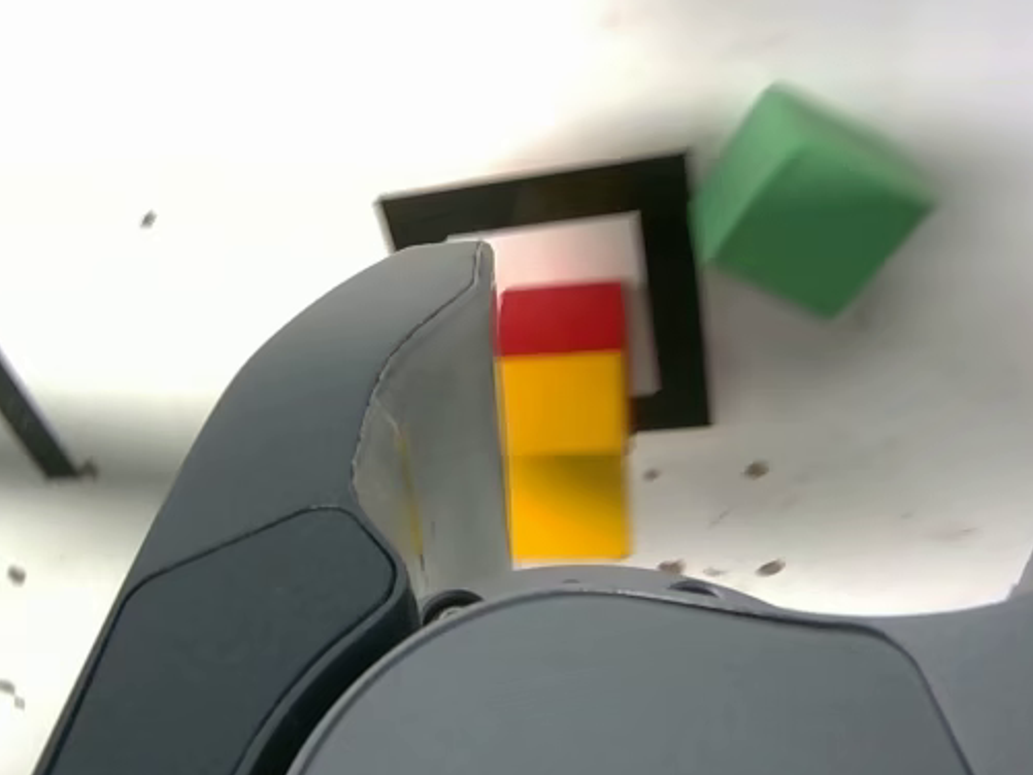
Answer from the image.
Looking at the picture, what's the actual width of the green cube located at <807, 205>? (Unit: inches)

2 inches.

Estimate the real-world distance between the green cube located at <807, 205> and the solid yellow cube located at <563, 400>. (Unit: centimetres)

8 centimetres.

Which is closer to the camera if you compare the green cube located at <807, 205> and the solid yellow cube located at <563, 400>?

The green cube.

